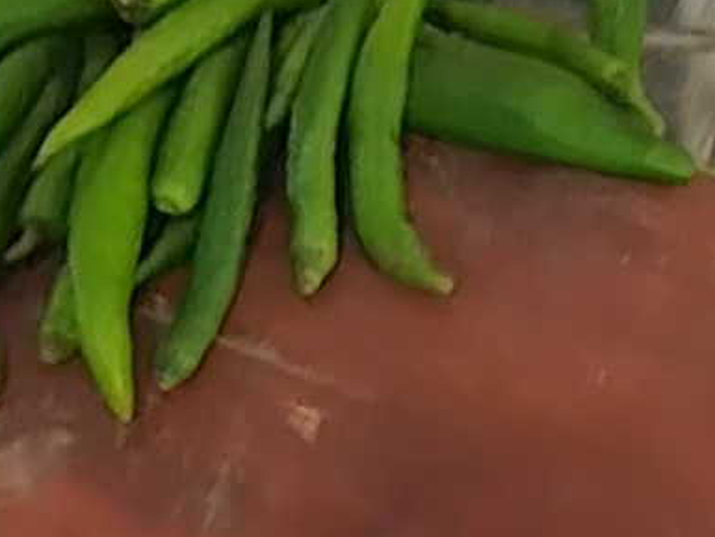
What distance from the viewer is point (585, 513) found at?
0.42 m

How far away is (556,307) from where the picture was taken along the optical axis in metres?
0.46

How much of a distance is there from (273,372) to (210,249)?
50 millimetres

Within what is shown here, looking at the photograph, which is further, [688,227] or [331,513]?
[688,227]

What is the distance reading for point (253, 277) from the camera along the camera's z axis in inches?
19.02

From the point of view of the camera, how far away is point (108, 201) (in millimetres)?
474

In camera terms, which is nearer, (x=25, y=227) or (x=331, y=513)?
(x=331, y=513)

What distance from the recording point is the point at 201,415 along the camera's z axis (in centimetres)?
46.3

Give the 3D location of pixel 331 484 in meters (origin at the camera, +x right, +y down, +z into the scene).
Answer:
(-0.008, 0.069, 0.440)

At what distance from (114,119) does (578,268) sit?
17.2 cm

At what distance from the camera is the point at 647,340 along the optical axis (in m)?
0.45

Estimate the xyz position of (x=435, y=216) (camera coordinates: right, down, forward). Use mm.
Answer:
(28, -19, 489)

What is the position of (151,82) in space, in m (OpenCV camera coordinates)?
(-0.073, -0.066, 0.495)

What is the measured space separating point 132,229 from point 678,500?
203 millimetres

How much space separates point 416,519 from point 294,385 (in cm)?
6.6

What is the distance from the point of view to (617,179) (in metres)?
0.49

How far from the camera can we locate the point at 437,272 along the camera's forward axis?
1.534 feet

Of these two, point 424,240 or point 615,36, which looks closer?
point 424,240

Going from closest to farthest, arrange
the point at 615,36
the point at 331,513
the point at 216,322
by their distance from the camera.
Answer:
the point at 331,513 → the point at 216,322 → the point at 615,36

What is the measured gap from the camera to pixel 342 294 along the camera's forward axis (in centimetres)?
47.8

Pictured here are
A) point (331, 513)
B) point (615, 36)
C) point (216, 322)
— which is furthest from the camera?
point (615, 36)

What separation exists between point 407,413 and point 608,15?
0.602ft

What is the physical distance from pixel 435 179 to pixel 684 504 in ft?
0.50
